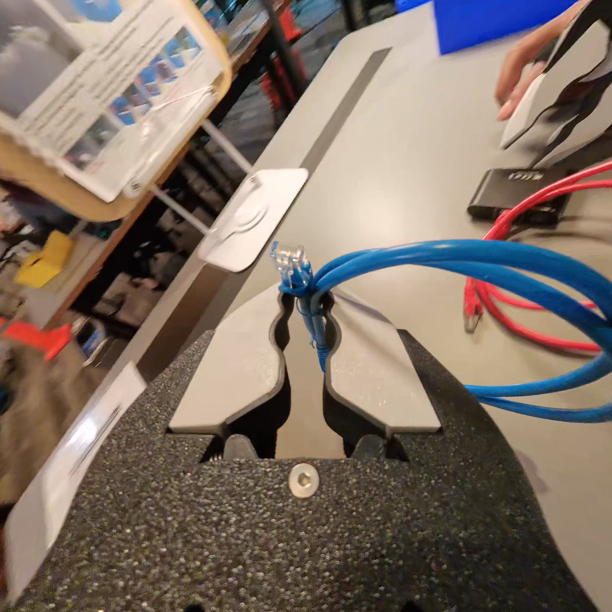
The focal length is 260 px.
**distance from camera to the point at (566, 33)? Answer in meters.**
Maybe 0.211 m.

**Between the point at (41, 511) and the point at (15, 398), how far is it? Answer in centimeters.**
349.0 cm or so.

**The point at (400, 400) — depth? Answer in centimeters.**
It's about 6.9 cm away.

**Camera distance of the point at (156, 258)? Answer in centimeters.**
Roughly 241.7 cm.

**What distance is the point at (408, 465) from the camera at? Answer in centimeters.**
It's 5.2 cm away.

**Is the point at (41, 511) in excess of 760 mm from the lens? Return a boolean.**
false

